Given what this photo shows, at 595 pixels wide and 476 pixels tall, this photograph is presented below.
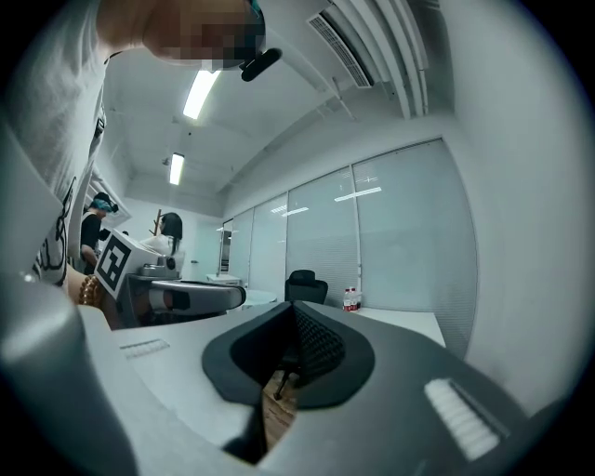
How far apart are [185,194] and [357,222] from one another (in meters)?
4.313

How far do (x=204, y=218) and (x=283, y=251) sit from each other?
3.030 meters

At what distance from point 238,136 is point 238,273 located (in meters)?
2.702

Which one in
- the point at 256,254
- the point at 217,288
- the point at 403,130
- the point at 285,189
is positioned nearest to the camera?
the point at 217,288

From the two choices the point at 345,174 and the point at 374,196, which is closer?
the point at 374,196

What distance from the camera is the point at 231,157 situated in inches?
99.35

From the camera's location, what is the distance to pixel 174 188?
300.7 centimetres

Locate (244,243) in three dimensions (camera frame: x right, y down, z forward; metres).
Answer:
(-1.141, 0.136, 2.883)

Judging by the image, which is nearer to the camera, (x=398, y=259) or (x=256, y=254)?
(x=398, y=259)

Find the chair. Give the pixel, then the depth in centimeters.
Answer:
(306, 287), 134.8 centimeters

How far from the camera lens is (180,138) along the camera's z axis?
184.0 cm

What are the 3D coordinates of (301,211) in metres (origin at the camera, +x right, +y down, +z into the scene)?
(0.055, -0.345, 1.897)

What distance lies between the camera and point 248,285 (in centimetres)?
253.7

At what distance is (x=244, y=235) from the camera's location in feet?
9.500

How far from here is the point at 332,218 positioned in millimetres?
1562

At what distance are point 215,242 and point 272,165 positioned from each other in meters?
2.771

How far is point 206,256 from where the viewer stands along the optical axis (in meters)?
3.543

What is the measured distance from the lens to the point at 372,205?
1272 mm
